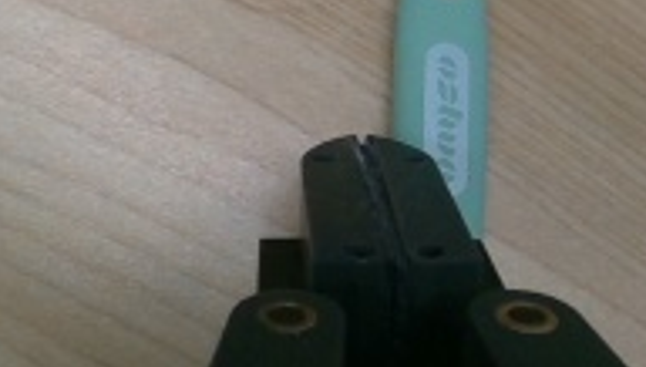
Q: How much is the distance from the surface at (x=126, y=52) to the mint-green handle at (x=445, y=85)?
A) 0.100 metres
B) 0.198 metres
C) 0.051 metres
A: C
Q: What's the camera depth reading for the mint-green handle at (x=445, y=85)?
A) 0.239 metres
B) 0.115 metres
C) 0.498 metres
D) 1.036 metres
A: B
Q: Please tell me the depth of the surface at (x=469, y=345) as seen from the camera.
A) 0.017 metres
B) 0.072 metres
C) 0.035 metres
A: B
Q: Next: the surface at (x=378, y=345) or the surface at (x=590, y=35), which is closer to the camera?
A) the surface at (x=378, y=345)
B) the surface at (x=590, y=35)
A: A
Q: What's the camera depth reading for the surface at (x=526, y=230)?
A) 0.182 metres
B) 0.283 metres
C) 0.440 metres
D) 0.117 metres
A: D
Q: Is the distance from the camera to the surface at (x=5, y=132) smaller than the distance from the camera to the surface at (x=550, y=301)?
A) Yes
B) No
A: B
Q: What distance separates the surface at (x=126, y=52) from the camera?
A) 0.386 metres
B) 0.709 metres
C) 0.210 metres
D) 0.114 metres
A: D
